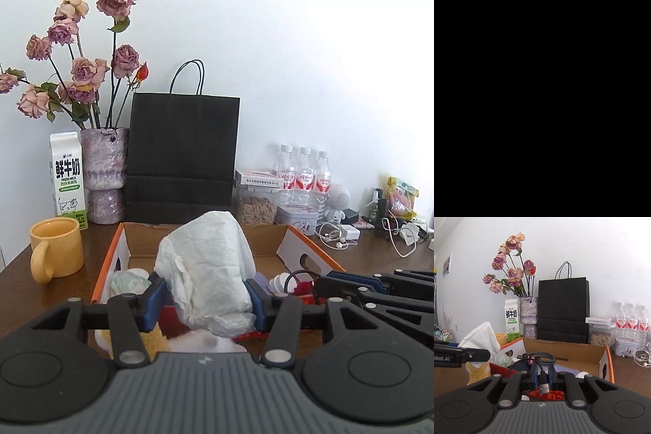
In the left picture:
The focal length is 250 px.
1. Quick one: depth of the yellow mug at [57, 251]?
336 mm
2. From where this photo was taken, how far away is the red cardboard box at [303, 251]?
431 mm
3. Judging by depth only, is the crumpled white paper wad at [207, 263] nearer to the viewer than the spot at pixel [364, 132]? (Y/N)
Y
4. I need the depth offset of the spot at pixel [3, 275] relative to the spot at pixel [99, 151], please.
-198 mm
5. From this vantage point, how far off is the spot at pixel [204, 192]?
594 mm
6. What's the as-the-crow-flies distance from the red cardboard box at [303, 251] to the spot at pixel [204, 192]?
275 mm
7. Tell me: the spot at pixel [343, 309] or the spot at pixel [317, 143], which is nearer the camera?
The spot at pixel [343, 309]
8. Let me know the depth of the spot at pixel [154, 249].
452 mm
